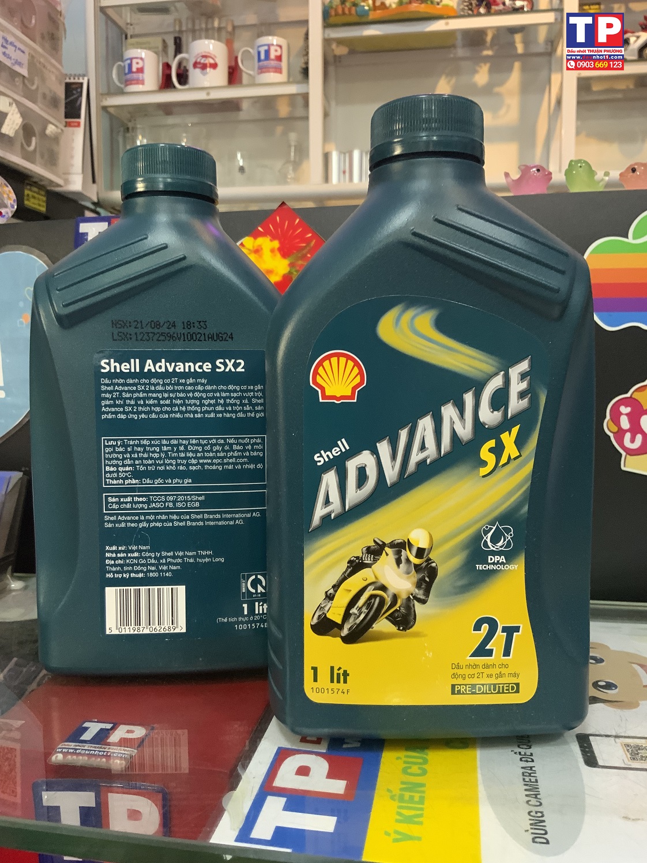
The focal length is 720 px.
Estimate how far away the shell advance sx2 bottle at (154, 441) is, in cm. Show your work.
Opposite edges: (154, 145), (154, 674)
Physical size: about 23.1 cm
Apparent size = 674 - 145 = 529 px
Depth = focal length * physical size / apparent size = 720 * 23.1 / 529 = 31.4 cm
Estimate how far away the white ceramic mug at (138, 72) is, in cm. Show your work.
Opposite edges: (112, 71), (159, 71)
Physical size: about 11.3 cm
Apparent size = 159 - 112 = 47 px
Depth = focal length * physical size / apparent size = 720 * 11.3 / 47 = 173.1 cm
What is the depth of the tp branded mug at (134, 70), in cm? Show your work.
Opposite edges: (112, 71), (159, 71)
Physical size: about 11.3 cm
Apparent size = 159 - 112 = 47 px
Depth = focal length * physical size / apparent size = 720 * 11.3 / 47 = 173.1 cm
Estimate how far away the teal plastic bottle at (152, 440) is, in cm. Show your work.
Opposite edges: (152, 144), (152, 674)
Physical size: about 23.1 cm
Apparent size = 674 - 144 = 530 px
Depth = focal length * physical size / apparent size = 720 * 23.1 / 530 = 31.4 cm
